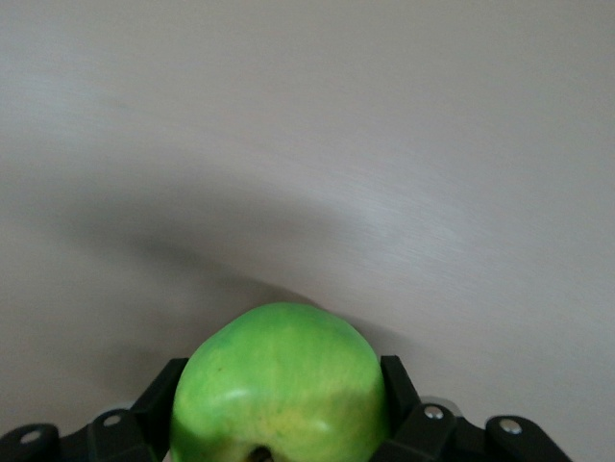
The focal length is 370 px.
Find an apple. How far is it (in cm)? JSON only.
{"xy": [282, 387], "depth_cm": 11.1}
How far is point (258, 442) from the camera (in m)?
0.110
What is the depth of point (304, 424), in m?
0.109
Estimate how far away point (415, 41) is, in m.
0.178
